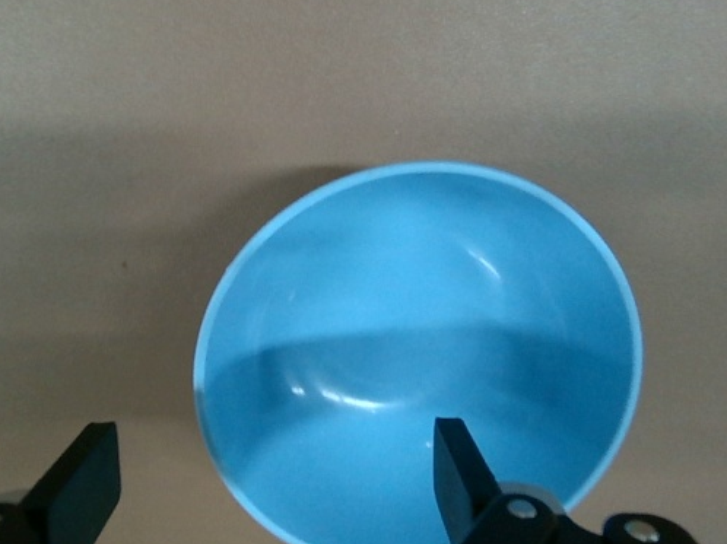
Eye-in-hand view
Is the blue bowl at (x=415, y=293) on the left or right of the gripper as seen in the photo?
right
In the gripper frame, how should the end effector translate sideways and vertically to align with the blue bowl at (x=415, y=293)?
0.048m right and 0.031m up
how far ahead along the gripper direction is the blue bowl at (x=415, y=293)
0.050m
